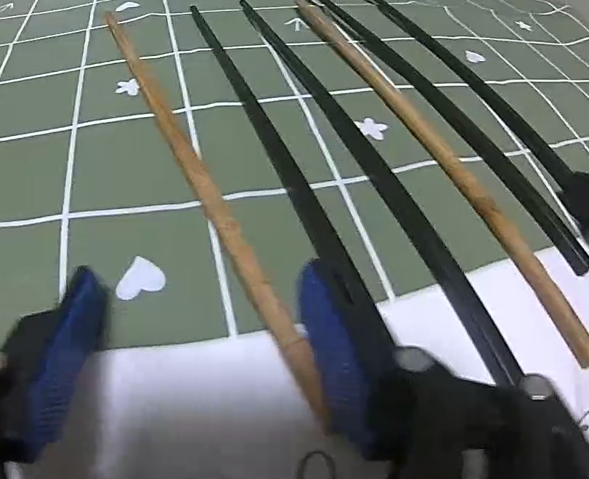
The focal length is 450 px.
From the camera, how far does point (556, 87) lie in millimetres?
230

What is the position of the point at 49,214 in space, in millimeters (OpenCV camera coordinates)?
(-82, -7, 135)

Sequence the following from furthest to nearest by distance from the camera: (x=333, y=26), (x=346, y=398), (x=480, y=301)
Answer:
(x=333, y=26), (x=480, y=301), (x=346, y=398)

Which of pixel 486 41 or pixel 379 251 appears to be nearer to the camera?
pixel 379 251

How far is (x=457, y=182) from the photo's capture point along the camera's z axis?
165 millimetres

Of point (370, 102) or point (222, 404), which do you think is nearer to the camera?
point (222, 404)

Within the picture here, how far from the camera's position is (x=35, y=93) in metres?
0.177

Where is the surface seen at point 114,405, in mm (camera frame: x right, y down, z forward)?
(-42, 43, 100)

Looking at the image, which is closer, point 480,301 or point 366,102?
point 480,301

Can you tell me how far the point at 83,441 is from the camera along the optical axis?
9.2 centimetres

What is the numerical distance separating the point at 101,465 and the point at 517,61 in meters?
0.292

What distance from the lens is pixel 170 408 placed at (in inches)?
4.03

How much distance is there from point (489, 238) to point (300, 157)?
7.7cm

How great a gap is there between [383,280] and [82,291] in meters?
0.086

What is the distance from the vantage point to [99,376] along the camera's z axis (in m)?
0.104

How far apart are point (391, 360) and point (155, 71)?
0.560 ft

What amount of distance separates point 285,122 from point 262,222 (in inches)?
2.08

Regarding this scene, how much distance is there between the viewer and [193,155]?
159 mm

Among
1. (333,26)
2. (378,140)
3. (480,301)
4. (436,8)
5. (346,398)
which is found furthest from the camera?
(436,8)

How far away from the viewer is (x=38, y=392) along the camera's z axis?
69 mm

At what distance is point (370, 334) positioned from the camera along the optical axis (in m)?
0.094

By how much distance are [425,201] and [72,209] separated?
124 mm

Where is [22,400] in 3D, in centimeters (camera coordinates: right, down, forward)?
(-4.6, 3.1, 6.5)
